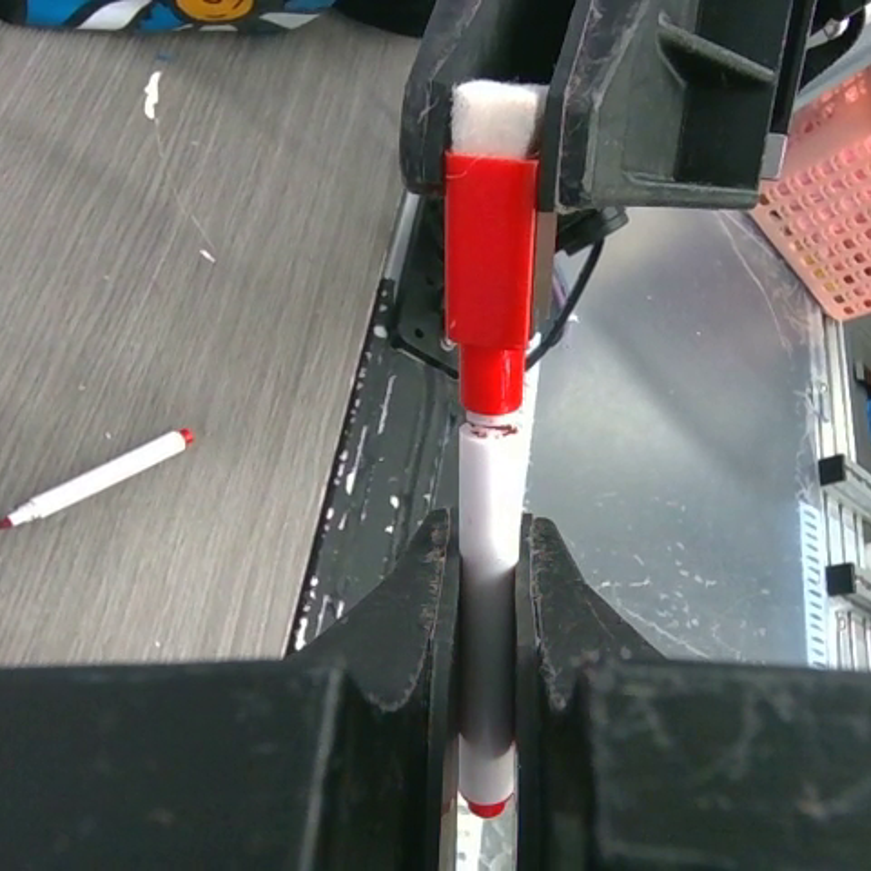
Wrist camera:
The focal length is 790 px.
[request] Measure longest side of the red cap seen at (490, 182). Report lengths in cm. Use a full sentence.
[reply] The longest visible dimension of the red cap seen at (490, 182) is 3.1 centimeters.
